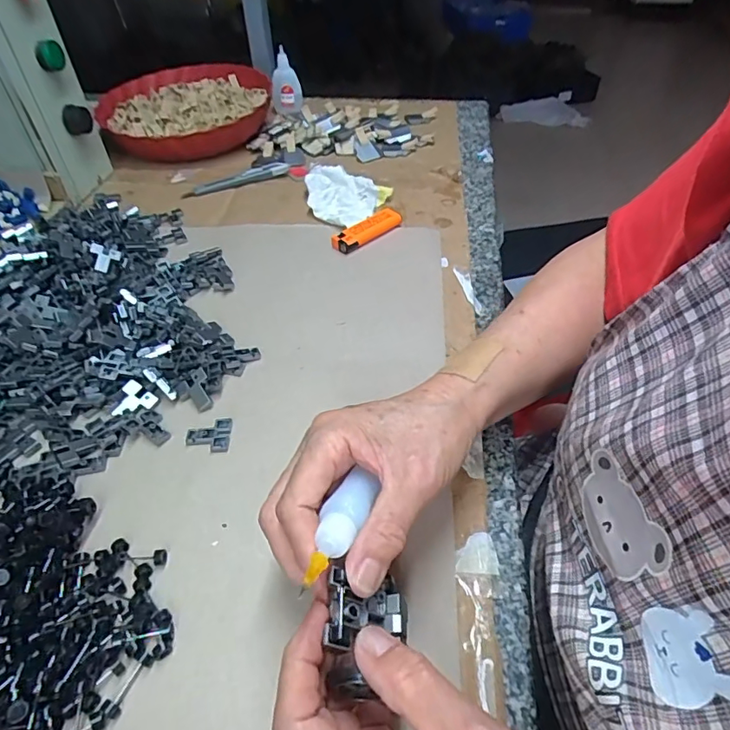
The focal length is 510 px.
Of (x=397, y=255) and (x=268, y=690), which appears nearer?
(x=268, y=690)

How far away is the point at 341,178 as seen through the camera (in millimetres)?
583

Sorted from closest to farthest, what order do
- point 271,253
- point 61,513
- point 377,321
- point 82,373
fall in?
1. point 61,513
2. point 82,373
3. point 377,321
4. point 271,253

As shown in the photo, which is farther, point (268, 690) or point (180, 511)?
point (180, 511)

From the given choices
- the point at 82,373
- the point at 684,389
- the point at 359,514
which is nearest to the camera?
the point at 684,389

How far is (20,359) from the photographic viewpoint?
0.388 metres

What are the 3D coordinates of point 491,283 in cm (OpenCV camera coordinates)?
(12.2, -7.9, 48.8)

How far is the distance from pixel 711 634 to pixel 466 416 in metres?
0.130

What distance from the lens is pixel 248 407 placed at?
0.382 metres

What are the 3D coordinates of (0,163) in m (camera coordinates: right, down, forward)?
(-0.396, -0.219, 0.548)

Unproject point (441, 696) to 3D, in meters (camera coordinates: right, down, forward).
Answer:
(0.027, 0.118, 0.180)

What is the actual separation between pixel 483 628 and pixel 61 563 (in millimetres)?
236

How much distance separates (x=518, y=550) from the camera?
1.010 ft

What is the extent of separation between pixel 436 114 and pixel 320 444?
2.190ft

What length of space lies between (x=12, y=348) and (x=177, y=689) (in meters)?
0.288

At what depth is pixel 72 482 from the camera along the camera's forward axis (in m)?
0.334

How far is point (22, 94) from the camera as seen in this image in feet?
1.681

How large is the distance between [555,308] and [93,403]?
13.30 inches

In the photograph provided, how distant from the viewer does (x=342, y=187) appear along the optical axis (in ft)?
1.850

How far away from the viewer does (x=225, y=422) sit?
36.5cm

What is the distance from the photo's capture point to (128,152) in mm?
661

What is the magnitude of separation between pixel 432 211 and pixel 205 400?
0.334 metres

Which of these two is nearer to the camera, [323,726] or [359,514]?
[323,726]
